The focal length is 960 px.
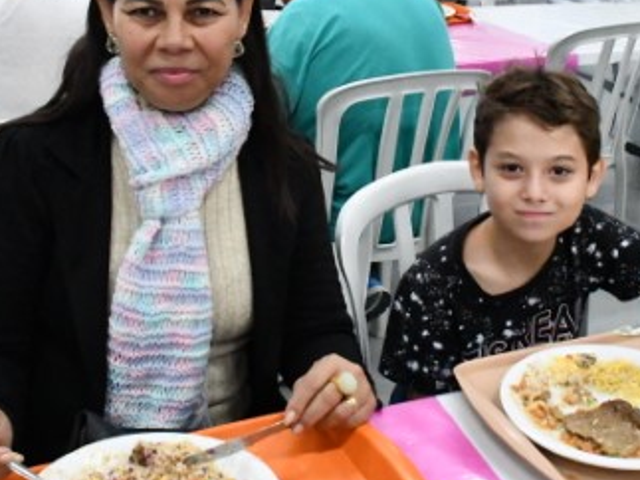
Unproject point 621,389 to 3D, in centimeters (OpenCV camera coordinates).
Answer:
(38, 19, 121)

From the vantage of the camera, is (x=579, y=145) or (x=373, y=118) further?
(x=373, y=118)

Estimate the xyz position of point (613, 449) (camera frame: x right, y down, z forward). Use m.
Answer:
(0.33, 0.24, 1.07)

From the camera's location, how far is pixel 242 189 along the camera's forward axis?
4.57 ft

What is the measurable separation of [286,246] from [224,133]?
0.19 meters

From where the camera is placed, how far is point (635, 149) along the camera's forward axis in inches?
150

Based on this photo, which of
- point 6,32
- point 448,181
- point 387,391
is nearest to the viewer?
point 448,181

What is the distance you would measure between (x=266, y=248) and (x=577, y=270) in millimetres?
501

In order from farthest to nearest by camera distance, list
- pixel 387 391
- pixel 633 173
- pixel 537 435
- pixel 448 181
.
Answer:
1. pixel 633 173
2. pixel 387 391
3. pixel 448 181
4. pixel 537 435

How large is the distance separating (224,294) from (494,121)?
18.9 inches

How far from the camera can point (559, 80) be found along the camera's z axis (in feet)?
4.75

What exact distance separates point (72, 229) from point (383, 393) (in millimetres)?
1413

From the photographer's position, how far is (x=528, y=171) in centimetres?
140

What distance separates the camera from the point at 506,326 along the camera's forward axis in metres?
1.46

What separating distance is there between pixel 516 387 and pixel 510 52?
2088mm

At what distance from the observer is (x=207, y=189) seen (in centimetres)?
135

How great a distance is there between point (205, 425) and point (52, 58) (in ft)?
3.62

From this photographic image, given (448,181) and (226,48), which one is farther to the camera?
(448,181)

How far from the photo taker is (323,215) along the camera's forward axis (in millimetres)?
1442

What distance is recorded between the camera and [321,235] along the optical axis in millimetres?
1437

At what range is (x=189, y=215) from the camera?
134cm

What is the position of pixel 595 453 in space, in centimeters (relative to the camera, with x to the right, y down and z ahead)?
(31, 24, 107)

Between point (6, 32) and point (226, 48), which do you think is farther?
point (6, 32)
